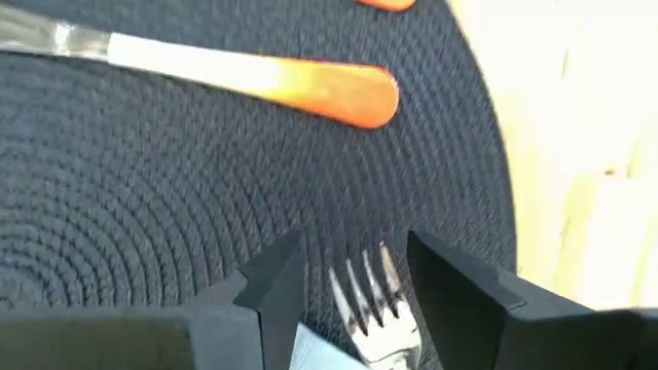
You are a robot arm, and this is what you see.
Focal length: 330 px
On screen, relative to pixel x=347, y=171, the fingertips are lower.
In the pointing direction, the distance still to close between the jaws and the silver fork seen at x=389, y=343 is 0.01 m.
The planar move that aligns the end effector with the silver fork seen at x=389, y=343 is 0.01 m right and 0.05 m down.
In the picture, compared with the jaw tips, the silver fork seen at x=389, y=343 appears lower.
